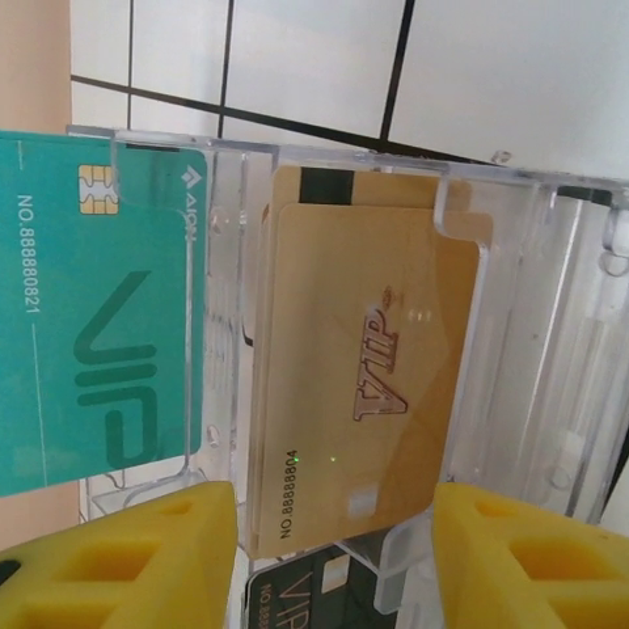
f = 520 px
(1) Going from the top of the image toward the bottom, which do you get to later: the black card at (321, 589) or the teal credit card at (83, 307)?
Solution: the black card
(2) From the camera's spot, on which side of the teal credit card at (83, 307) should I tell someone to look for the black card at (321, 589), right or left?
Solution: right
(3) If x increases rightward in the image, is the image x of the teal credit card at (83, 307) minus the image x of the black card at (321, 589) negative or positive?
Solution: negative
